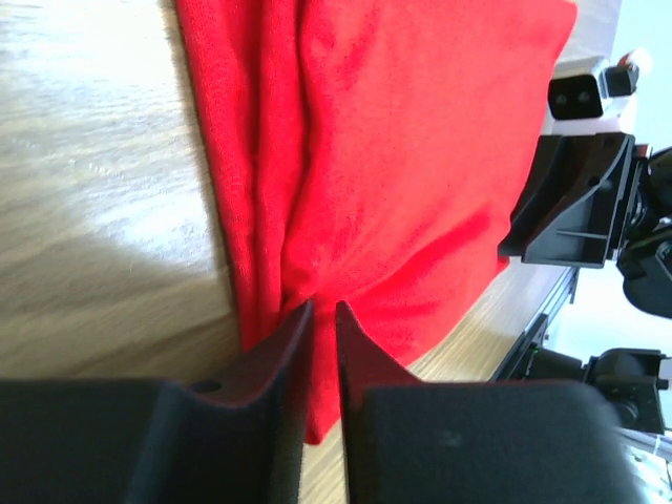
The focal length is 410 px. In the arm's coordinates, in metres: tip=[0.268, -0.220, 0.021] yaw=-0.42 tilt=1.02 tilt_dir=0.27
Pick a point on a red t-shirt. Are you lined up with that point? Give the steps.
Red t-shirt: pixel (400, 135)
Spot straight below the gripper: (321, 308)
Error right in the image ≈ 0.042 m
Error up in the image ≈ 0.059 m
Image right, in the arm's axes = (cos(yaw), sin(yaw)) = (cos(-0.42), sin(-0.42)) = (0.913, -0.408)
Image up, in the arm's axes = (-sin(yaw), cos(yaw)) = (0.408, 0.913)
Move = error right × image right + error up × image up = 0.042 × (0.913, -0.408) + 0.059 × (0.408, 0.913) = (0.062, 0.037) m
Target = tip + move = (0.268, -0.220) + (0.062, 0.037) = (0.330, -0.183) m
Length of the move = √(0.062² + 0.037²) = 0.072 m
Lined up (within 0.02 m)? 0.072 ≥ 0.02, so no
